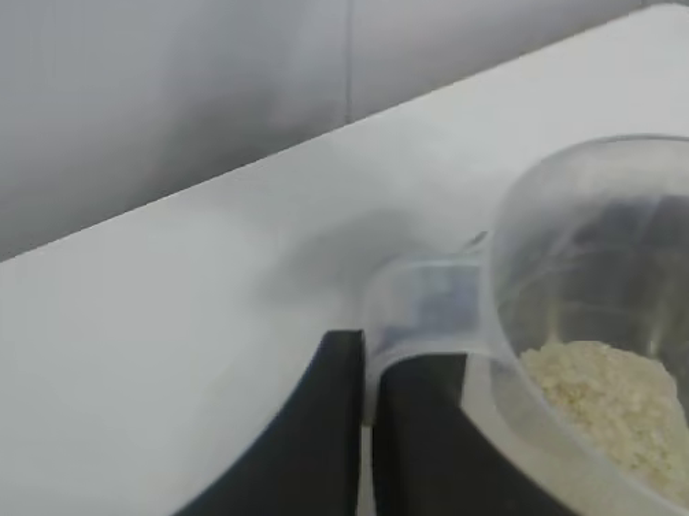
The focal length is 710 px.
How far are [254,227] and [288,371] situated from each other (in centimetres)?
11.6

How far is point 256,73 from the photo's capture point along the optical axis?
514mm

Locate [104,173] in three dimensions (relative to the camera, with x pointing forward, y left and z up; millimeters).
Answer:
(492, 164, 59)

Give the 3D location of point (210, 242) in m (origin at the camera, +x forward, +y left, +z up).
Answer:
(0.433, 0.081, 0.009)

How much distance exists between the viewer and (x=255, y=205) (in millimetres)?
456

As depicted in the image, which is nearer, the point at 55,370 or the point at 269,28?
the point at 55,370

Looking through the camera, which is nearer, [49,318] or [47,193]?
[49,318]

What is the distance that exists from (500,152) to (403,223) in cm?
10.3

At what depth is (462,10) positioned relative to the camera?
23.43 inches

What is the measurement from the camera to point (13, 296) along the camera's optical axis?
408mm

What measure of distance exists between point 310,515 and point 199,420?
282mm

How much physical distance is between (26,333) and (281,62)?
258mm

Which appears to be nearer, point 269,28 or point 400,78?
point 269,28

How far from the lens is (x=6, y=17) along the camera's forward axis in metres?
0.396

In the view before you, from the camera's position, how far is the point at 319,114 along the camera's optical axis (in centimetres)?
57.3

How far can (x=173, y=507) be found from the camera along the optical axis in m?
0.311

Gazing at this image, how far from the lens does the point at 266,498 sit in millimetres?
73

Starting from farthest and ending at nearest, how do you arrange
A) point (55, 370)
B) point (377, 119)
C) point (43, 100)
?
point (377, 119), point (43, 100), point (55, 370)

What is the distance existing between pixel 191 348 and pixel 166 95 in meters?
0.197

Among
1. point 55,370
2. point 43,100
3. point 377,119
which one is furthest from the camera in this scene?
point 377,119

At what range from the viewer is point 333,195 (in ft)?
1.513

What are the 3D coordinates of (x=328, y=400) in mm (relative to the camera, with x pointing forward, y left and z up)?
(95, 2, -19)

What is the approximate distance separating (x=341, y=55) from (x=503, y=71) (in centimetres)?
13.5
